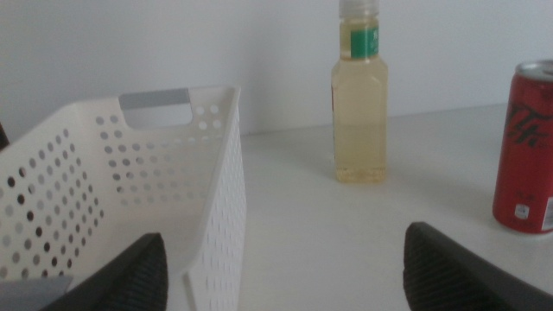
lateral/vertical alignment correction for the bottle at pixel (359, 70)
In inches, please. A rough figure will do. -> The horizontal and vertical correction to target the bottle at pixel (359, 70) is 3 in right and 0 in up.
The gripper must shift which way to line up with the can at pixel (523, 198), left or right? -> With respect to the fingers, the can is located on the right.
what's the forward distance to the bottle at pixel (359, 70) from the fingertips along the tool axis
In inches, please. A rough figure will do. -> Along where the gripper points, the separation between its tips and the bottle at pixel (359, 70) is 12 in.
